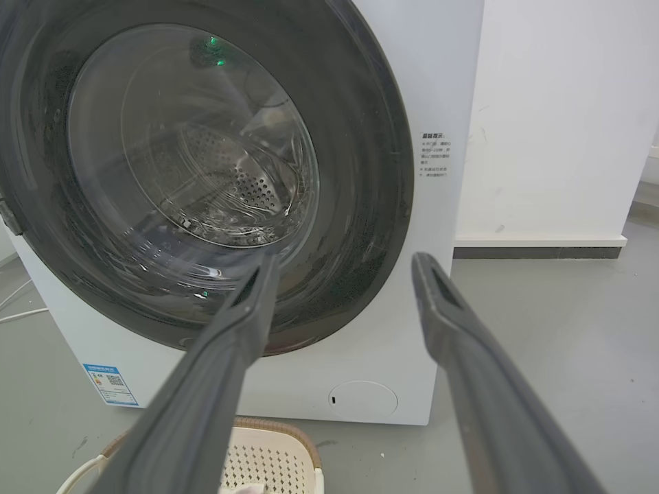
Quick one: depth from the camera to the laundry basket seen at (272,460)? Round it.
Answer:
Approx. 49 cm
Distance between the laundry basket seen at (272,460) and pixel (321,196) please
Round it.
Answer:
Approx. 39 cm
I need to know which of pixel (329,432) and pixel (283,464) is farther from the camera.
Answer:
Pixel (329,432)
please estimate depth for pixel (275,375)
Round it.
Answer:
Approx. 56 cm
